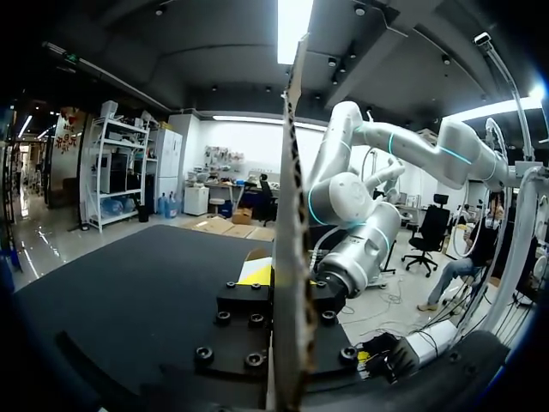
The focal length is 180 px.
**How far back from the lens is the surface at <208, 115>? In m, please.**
4.54 metres

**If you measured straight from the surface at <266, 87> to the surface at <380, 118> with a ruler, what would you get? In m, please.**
3.35 metres

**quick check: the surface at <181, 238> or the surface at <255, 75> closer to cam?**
the surface at <181, 238>

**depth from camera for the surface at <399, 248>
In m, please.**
2.96 metres

